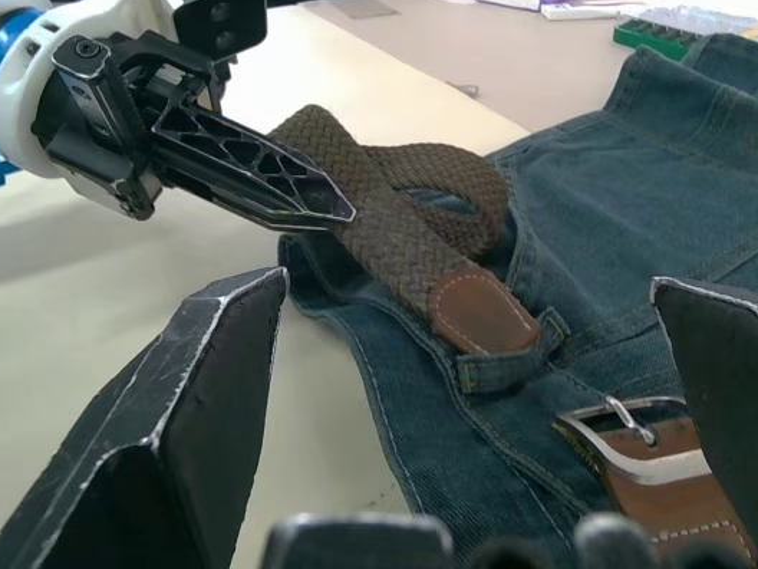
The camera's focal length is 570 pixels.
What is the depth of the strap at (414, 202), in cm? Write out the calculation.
Physical span ~ 12.1 cm
Edge pixels: (318, 107), (538, 326)
Span in the image = sqrt((538 - 318)**2 + (326 - 107)**2) = 310 px
Distance = focal length * physical span / span in the image = 570 * 12.1 / 310 = 22.2 cm
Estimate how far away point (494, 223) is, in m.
0.241
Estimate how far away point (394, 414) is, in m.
0.188
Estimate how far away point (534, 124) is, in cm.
40.7
